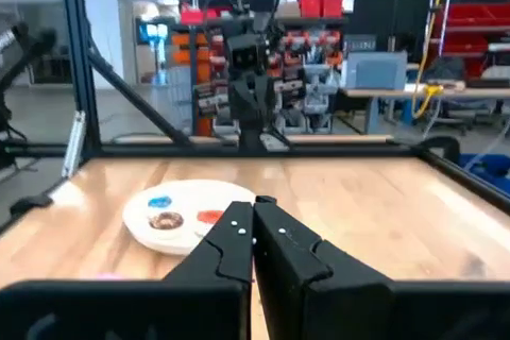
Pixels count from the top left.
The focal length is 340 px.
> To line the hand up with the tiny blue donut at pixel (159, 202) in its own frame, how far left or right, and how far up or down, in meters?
left: 0.098 m, down: 0.196 m
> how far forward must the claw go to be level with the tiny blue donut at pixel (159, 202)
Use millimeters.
357 mm
